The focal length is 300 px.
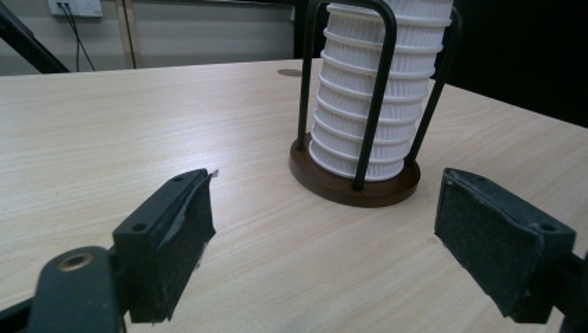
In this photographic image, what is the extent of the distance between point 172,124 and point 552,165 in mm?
382

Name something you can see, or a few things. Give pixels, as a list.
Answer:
- wire holder [357,178]

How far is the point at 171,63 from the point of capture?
1.519 meters

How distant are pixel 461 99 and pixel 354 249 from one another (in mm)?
407

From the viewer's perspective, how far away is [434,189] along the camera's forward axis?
0.242 m

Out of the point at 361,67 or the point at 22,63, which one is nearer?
the point at 361,67

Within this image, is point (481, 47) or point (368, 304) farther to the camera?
point (481, 47)

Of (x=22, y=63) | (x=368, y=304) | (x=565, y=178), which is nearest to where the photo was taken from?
(x=368, y=304)

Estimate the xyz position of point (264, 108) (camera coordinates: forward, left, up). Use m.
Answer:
(0.356, 0.036, 0.068)

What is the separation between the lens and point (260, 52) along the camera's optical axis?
1.777 m

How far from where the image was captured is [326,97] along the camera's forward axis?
209 millimetres

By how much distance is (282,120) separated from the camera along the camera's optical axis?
13.15 inches

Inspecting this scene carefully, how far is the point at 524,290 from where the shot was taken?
6.3cm

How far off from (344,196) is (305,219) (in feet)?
0.110

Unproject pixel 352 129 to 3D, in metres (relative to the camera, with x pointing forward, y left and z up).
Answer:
(0.203, -0.039, 0.025)

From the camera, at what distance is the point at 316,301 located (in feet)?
0.480

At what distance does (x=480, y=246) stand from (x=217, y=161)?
0.673 feet

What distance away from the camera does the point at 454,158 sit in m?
0.292
